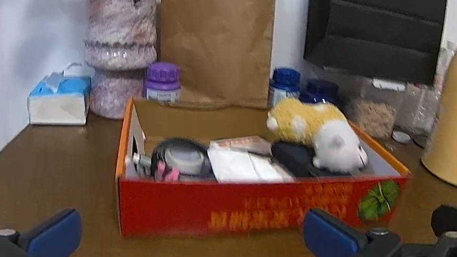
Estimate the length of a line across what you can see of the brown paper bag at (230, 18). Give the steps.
Physical size ≈ 20.7 cm
Edge pixels: (160, 16), (273, 20)
Size in pixels = √((273 − 160)² + (20 − 16)²) = 113 px
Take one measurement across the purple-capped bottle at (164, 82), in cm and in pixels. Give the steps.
Physical size ≈ 5.8 cm
Edge pixels: (145, 80), (179, 84)
Size in pixels = √((179 − 145)² + (84 − 80)²) = 34 px
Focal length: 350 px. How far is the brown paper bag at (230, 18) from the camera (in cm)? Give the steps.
Depth = focal length × physical size ÷ size in pixels = 350 × 20.7 ÷ 113 = 64.1 cm
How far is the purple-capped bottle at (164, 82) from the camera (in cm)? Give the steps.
Depth = focal length × physical size ÷ size in pixels = 350 × 5.8 ÷ 34 = 59.7 cm
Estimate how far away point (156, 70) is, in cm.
57.6
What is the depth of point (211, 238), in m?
0.342
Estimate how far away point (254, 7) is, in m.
0.583
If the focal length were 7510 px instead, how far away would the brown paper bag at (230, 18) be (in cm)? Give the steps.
Depth = focal length × physical size ÷ size in pixels = 7510 × 20.7 ÷ 113 = 1375.7 cm
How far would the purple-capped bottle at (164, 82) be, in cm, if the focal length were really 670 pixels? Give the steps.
Depth = focal length × physical size ÷ size in pixels = 670 × 5.8 ÷ 34 = 114.3 cm
